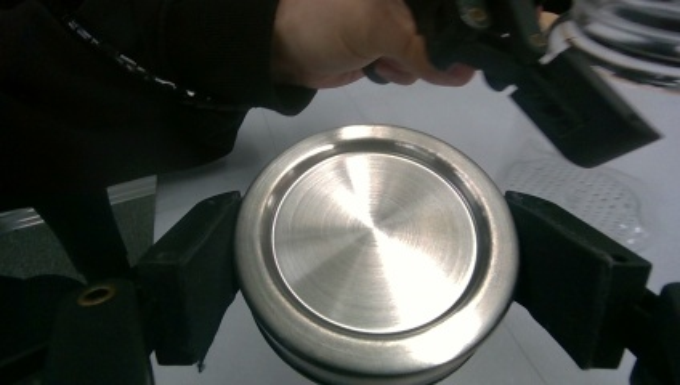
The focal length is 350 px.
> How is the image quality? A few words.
Slightly soft, with dark shadows and bright reflections.
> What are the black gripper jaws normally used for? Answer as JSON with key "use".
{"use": "grasping and holding objects"}
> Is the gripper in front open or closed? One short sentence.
The gripper is closed on a round metal object.
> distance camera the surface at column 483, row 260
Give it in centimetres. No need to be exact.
approximately 8 cm
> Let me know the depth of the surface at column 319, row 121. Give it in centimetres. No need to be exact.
approximately 36 cm
